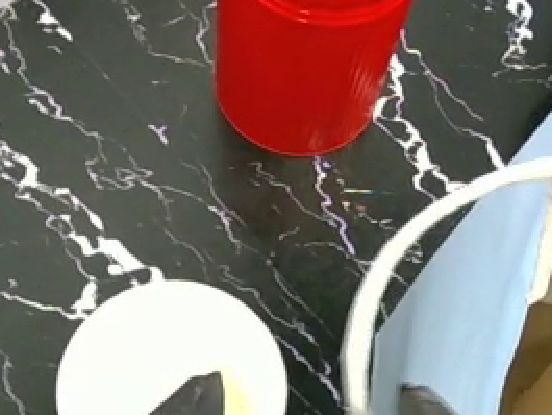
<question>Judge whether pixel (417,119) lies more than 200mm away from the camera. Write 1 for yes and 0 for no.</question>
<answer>1</answer>
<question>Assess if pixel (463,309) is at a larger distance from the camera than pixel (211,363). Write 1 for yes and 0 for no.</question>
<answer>0</answer>
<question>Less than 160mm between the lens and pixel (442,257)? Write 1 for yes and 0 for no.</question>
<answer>0</answer>
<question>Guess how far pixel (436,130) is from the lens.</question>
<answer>around 533mm</answer>
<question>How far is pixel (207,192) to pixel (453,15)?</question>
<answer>around 216mm</answer>
